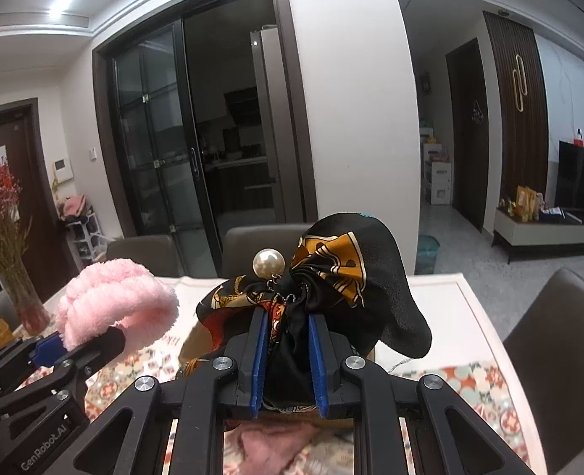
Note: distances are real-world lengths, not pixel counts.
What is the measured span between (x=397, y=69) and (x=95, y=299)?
1477 millimetres

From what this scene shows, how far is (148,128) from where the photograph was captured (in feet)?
5.063

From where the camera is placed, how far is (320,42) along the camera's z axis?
1.075 m

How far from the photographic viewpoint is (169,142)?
156.7 cm

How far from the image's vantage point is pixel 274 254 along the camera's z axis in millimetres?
137

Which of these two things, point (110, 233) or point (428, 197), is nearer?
point (110, 233)

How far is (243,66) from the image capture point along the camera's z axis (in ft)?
9.787

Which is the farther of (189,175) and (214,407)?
(189,175)

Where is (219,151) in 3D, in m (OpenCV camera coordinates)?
(-1.114, -1.343, 3.774)

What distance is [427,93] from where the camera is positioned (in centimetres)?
316.6

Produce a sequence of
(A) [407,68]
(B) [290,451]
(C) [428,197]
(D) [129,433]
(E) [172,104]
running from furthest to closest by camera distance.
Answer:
(C) [428,197], (E) [172,104], (A) [407,68], (B) [290,451], (D) [129,433]

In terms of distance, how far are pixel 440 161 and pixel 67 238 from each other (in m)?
4.380

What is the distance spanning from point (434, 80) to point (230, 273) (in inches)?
153.95

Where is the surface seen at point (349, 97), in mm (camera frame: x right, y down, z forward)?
(299, -729, 1184)

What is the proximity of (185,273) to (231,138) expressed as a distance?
245.2 cm

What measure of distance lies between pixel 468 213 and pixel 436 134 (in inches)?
55.78

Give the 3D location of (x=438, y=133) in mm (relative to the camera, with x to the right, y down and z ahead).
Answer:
(2173, -1550, 3185)

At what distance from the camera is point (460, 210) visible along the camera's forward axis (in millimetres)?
2872

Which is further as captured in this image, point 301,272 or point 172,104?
point 172,104

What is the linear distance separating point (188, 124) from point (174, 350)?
145.3 cm

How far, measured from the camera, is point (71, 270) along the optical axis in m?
1.692

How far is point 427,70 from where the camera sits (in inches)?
115.24

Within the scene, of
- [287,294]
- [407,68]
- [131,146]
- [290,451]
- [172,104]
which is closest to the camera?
[287,294]
